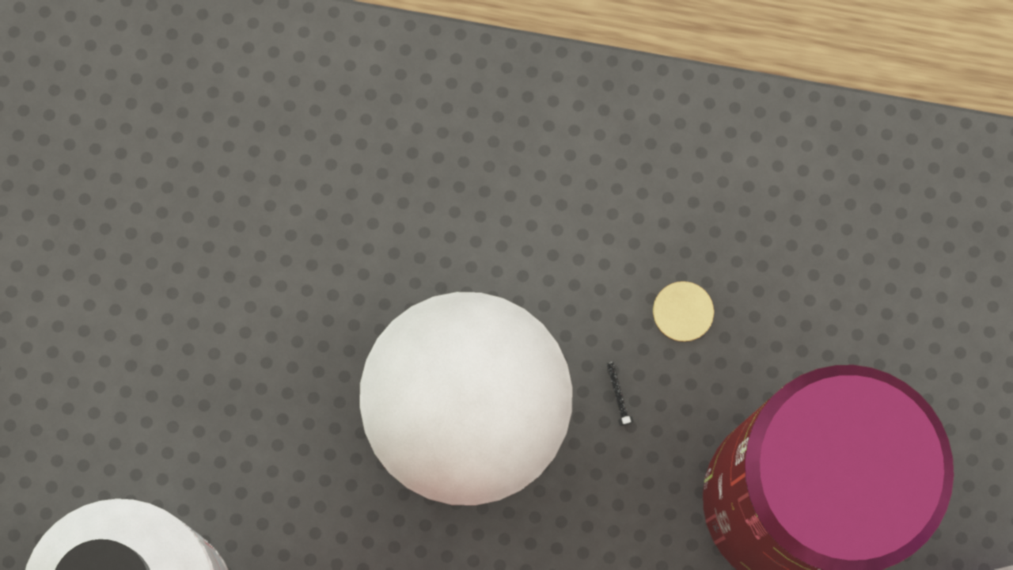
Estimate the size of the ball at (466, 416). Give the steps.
Actual size ≈ 7.3 cm
Opposite edges: (466, 292), (466, 504)
Size in pixels = 504 − 292 = 212 px
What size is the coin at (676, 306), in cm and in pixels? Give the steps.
Actual size ≈ 2.2 cm
Opposite edges: (658, 295), (708, 328)
Size in pixels = √((708 − 658)² + (328 − 295)²) = 60 px
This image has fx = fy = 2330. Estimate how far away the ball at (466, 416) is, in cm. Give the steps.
Distance from the camera = focal length × actual size ÷ size in pixels = 2330 × 7.3 ÷ 212 = 80.2 cm
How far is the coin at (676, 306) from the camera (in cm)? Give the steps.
Distance from the camera = focal length × actual size ÷ size in pixels = 2330 × 2.2 ÷ 60 = 85.4 cm
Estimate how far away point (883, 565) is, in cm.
72.6
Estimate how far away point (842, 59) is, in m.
1.827
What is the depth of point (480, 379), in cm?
77.7
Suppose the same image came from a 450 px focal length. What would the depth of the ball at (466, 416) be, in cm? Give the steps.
Distance from the camera = focal length × actual size ÷ size in pixels = 450 × 7.3 ÷ 212 = 15.5 cm
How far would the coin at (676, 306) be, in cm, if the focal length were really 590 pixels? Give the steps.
Distance from the camera = focal length × actual size ÷ size in pixels = 590 × 2.2 ÷ 60 = 21.6 cm
